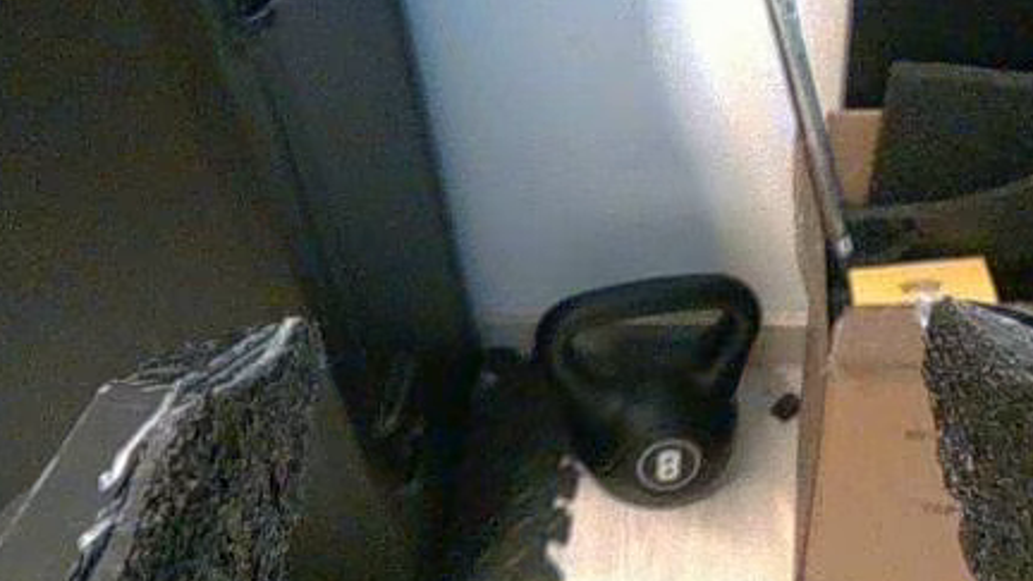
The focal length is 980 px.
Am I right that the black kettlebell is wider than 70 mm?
Yes
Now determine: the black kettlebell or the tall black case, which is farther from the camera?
The black kettlebell is the more distant one.
